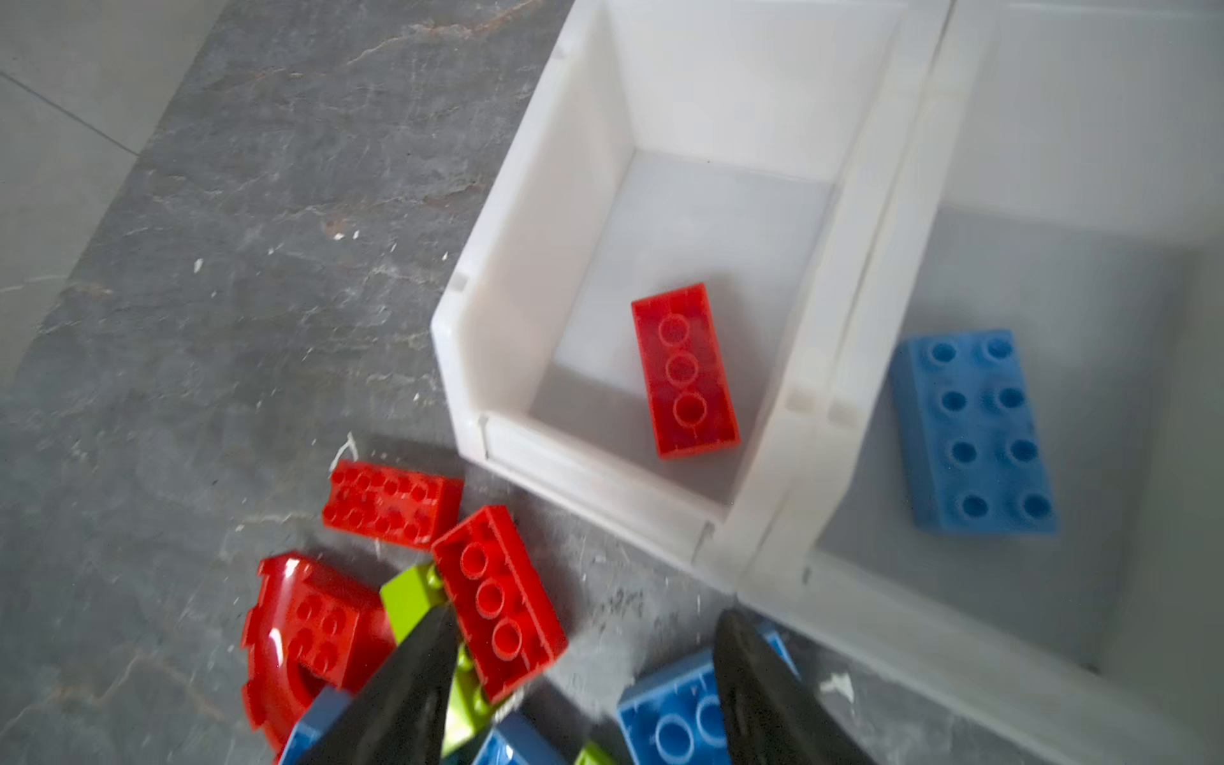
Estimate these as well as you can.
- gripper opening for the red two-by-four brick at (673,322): 3.1 cm
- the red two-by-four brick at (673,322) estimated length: 6.3 cm
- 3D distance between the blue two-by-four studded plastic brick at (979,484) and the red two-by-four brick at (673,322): 11.3 cm
